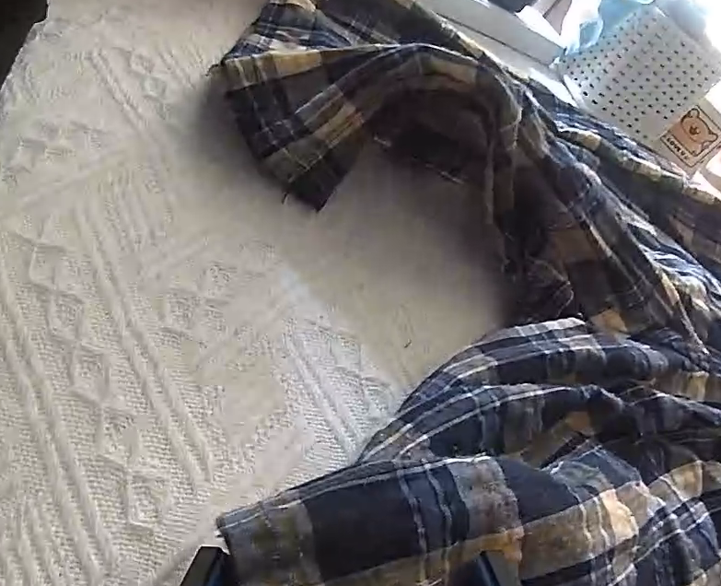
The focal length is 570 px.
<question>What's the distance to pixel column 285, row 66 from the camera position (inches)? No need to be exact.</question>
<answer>7</answer>
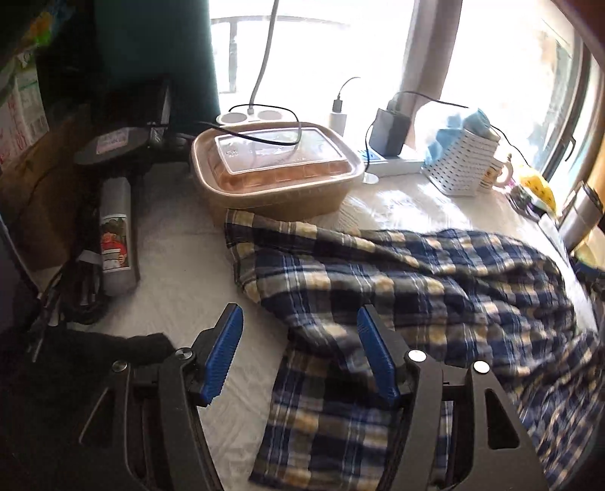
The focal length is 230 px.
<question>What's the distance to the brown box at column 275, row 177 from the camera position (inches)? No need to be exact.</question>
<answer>8</answer>
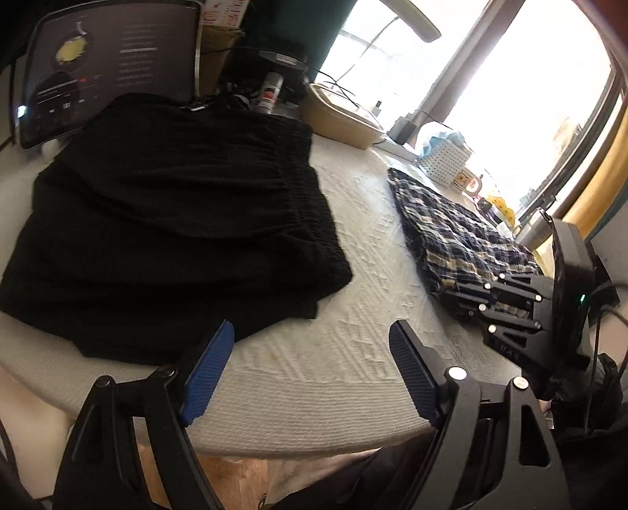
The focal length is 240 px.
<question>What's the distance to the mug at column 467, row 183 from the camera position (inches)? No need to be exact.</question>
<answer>22</answer>
